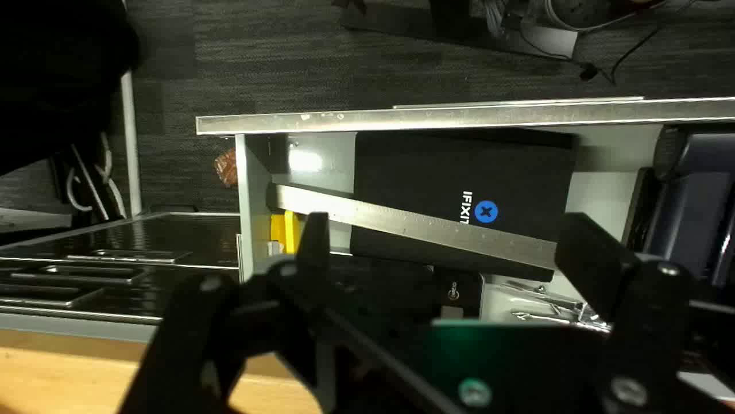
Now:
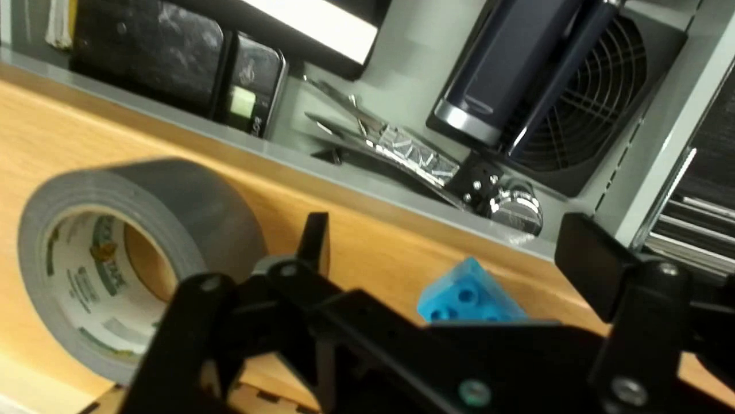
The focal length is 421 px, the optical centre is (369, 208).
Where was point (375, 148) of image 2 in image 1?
[577, 324]
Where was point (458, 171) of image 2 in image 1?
hidden
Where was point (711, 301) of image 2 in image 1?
on the gripper
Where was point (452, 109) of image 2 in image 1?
hidden
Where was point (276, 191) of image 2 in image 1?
out of view
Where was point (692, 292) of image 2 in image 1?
on the gripper
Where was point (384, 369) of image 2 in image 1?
on the gripper
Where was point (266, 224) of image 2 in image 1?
out of view
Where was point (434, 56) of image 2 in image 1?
hidden
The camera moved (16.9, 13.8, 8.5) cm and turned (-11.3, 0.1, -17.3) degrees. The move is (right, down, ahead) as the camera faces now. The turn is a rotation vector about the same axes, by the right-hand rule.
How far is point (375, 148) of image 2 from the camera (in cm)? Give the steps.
Match in image 1: (577, 324)
Lens distortion: small
With the camera's turn undone = (577, 324) rotated by (11.3, -0.1, 17.3) degrees = (537, 292)
Shift in x = 537 - 375 = 162 px
Pixels from centre = 537 - 369 = 168 px
Depth = (focal length × move right - pixels from centre × move ahead) / shift = (421 × 16.9 - 168 × 8.5) / 162 = (7114.9 - 1428) / 162 = 5686.9 / 162 = 35.1 cm
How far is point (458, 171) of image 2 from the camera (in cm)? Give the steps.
Match in image 1: hidden, so can't triangulate
Depth by eye ≈ 34.3 cm
